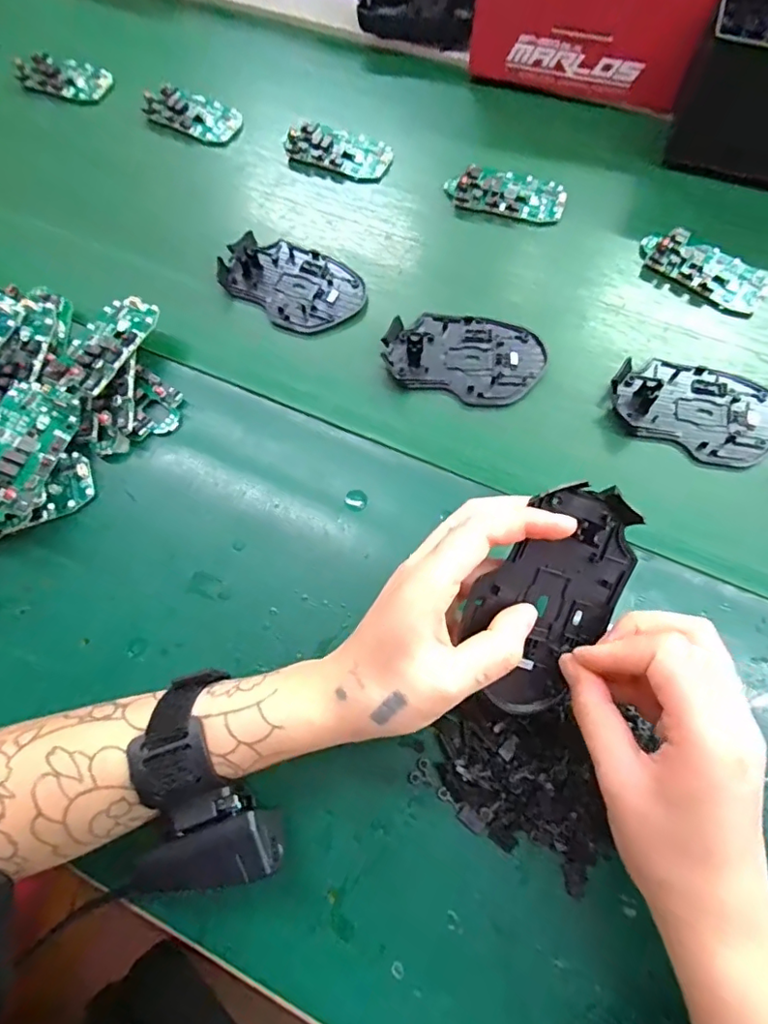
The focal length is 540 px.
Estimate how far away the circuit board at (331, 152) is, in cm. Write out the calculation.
Edges: (285, 137), (389, 169)
Real span ~ 9.5 cm
Apparent span = sqrt((389 - 285)**2 + (169 - 137)**2) = 109 px
Depth = focal length * real span / apparent span = 540 * 9.5 / 109 = 47.1 cm
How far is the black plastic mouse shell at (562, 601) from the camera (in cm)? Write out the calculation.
Edges: (617, 488), (484, 693)
Real span ~ 12.1 cm
Apparent span = sqrt((617 - 484)**2 + (693 - 488)**2) = 244 px
Depth = focal length * real span / apparent span = 540 * 12.1 / 244 = 26.8 cm
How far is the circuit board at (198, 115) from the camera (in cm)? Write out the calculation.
Edges: (143, 94), (239, 134)
Real span ~ 9.5 cm
Apparent span = sqrt((239 - 143)**2 + (134 - 94)**2) = 104 px
Depth = focal length * real span / apparent span = 540 * 9.5 / 104 = 49.3 cm
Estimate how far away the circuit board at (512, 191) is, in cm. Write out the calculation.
Edges: (444, 183), (564, 208)
Real span ~ 10.2 cm
Apparent span = sqrt((564 - 444)**2 + (208 - 183)**2) = 123 px
Depth = focal length * real span / apparent span = 540 * 10.2 / 123 = 44.8 cm
